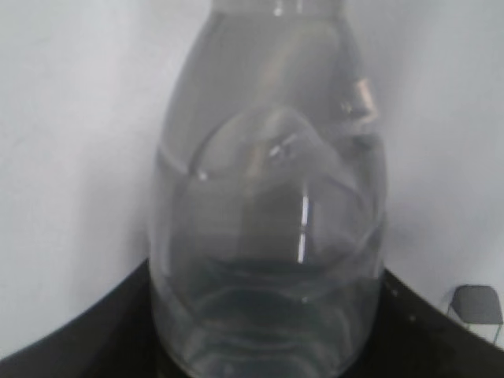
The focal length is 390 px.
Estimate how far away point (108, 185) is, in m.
0.125
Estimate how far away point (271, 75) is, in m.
0.116
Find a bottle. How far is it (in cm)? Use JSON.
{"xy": [268, 197], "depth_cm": 12.9}
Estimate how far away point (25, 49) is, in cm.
10.8
